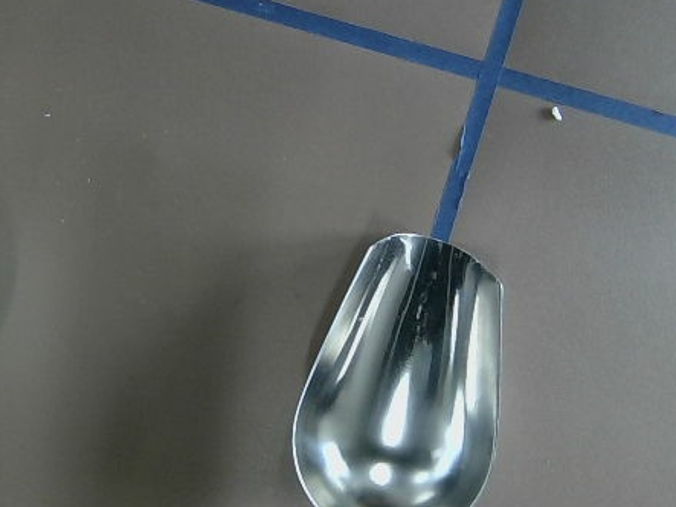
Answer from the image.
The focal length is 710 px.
Depth reading at the empty steel scoop at (409,390)?
Roughly 0.360 meters.
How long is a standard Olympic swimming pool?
50 metres
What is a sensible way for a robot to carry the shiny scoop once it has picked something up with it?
Keep it level with the open side facing up so that nothing spills.
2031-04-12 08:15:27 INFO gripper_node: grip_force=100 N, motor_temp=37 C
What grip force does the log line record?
100 N
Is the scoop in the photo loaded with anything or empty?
Empty
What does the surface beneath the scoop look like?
It is a plain, dull grey-brown surface with crossing strips of blue tape.
